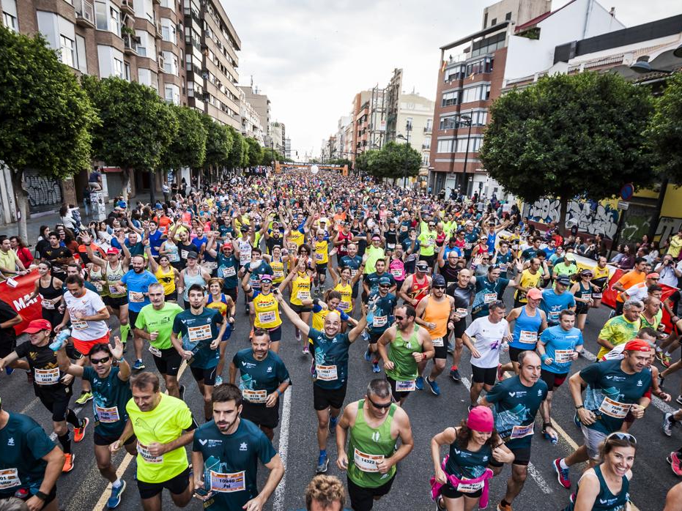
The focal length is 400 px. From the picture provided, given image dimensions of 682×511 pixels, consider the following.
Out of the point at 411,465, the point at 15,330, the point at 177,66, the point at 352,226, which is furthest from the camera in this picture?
the point at 177,66

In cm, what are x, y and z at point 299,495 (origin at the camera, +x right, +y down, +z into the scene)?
(-47, 284, 474)

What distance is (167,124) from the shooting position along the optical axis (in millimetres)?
24871

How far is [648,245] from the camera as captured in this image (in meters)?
15.4

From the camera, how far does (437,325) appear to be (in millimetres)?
6611

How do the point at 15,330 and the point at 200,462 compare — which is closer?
the point at 200,462

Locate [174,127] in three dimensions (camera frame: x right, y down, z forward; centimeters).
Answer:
(-1071, -828, 2632)

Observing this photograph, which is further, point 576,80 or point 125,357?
point 576,80

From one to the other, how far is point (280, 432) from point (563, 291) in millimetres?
5583

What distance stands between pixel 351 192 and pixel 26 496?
36.5 meters

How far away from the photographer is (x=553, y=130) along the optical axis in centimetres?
1773

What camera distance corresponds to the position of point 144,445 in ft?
12.2

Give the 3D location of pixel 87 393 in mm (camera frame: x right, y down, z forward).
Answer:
(-3986, 2181, 6464)

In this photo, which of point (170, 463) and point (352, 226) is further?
point (352, 226)

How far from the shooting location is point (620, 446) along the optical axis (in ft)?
10.3

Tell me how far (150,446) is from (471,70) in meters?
51.5

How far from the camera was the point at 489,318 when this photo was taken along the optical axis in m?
6.01

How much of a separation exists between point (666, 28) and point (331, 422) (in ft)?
105

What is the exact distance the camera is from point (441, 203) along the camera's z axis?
35.7m

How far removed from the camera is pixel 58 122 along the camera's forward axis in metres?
14.3

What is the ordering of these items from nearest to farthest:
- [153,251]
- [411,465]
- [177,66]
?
[411,465] → [153,251] → [177,66]

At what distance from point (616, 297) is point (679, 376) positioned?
2171mm

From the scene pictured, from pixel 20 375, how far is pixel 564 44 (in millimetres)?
41241
